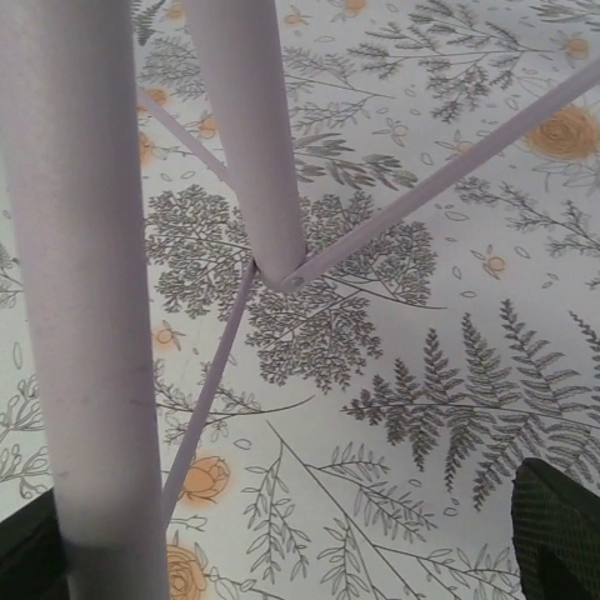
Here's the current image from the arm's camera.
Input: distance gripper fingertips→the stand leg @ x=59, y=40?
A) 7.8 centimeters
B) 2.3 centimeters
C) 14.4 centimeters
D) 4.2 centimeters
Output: A) 7.8 centimeters
